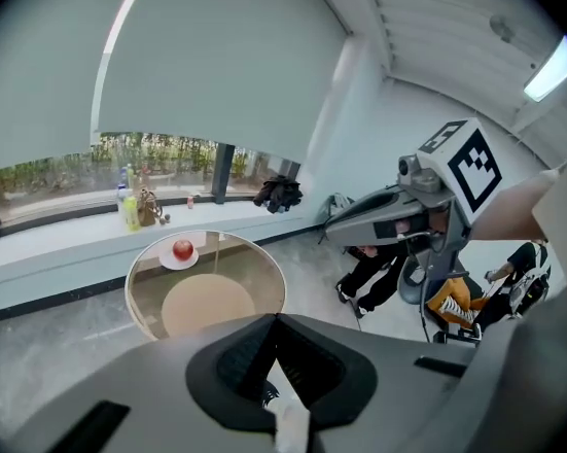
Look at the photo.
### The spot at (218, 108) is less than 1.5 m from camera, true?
Yes

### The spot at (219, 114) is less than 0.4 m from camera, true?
No

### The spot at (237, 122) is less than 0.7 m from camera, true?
No

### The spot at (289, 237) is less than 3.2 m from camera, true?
Yes

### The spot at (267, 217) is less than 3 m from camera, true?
Yes

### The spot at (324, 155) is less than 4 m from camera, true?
Yes

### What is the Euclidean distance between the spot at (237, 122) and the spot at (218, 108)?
Somewhere around 0.2 m.

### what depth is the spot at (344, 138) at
Depth: 1.8 m.

